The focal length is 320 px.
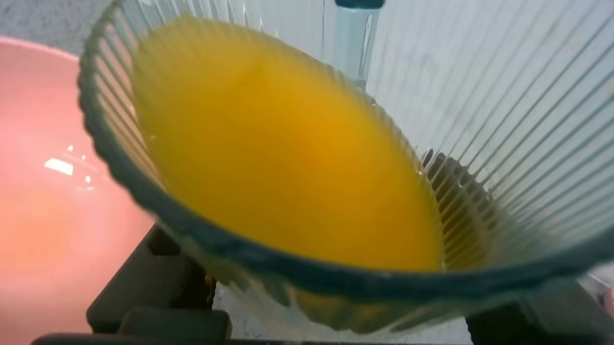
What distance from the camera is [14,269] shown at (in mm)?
161

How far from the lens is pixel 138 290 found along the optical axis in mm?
69

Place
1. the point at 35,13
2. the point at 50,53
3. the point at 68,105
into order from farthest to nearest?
the point at 35,13, the point at 68,105, the point at 50,53

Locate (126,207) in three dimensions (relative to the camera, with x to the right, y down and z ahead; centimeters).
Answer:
(-10.4, 2.0, 18.1)

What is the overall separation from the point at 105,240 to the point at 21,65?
0.10 m

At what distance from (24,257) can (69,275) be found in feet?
0.08

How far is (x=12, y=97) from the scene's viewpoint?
164mm

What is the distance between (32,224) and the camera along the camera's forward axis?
0.563ft

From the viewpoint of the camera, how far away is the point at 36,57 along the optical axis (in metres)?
0.16

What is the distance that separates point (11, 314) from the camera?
0.15m

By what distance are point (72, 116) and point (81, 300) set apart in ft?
0.34

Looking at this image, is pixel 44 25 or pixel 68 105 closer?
pixel 68 105

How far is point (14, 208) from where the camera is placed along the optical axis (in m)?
0.17

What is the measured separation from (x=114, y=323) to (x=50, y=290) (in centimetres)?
14.4

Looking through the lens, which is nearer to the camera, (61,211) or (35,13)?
(61,211)

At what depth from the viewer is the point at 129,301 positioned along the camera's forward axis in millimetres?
67

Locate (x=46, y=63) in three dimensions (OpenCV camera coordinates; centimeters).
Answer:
(-13.3, -5.5, 15.9)
